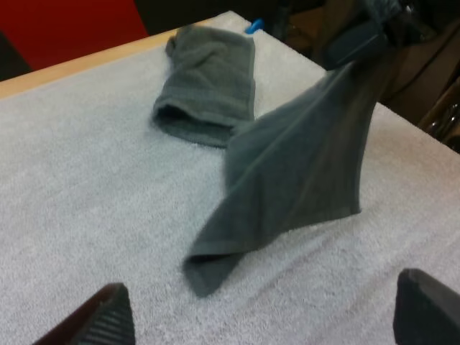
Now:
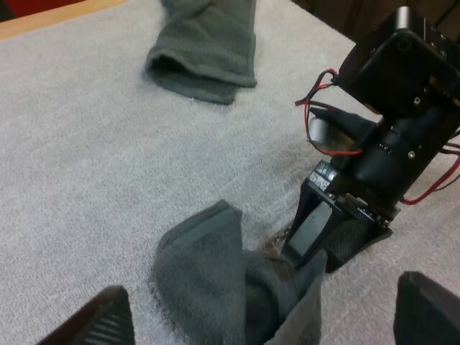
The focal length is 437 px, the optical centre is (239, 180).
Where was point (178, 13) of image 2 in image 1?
[182, 64]
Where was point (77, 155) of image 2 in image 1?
[89, 202]
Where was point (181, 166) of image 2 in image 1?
[186, 210]
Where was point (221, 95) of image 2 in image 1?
[223, 140]
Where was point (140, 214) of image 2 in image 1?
[147, 258]
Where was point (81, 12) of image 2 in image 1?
[91, 64]
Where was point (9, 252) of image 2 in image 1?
[25, 299]
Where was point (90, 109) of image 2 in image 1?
[101, 157]
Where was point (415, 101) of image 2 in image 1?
moved
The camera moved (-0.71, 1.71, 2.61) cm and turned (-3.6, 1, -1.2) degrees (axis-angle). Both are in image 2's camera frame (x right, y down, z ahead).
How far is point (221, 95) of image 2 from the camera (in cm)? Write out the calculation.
Match in image 1: (223, 140)
Lens distortion: small
With the camera's turn undone = (223, 140) rotated by (3.6, -1, 1.2) degrees = (216, 112)
Disparity in y = 112 - 95 = 17 px
Pixels from centre = 112 - 180 = -68 px
Depth = (focal length × move down - pixels from centre × move ahead) / disparity = (437 × 1.71 - (-68) × 2.61) / 17 = (747.27 - (-177.48)) / 17 = 924.75 / 17 = 54.4 cm
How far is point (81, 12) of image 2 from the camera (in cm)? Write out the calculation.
Match in image 1: (91, 64)
Lens distortion: small
With the camera's turn undone = (91, 64) rotated by (3.6, -1, 1.2) degrees = (82, 30)
Disparity in y = 30 - 12 = 18 px
Pixels from centre = 30 - 180 = -150 px
Depth = (focal length × move down - pixels from centre × move ahead) / disparity = (437 × 1.71 - (-150) × 2.61) / 18 = (747.27 - (-391.5)) / 18 = 1138.77 / 18 = 63.3 cm
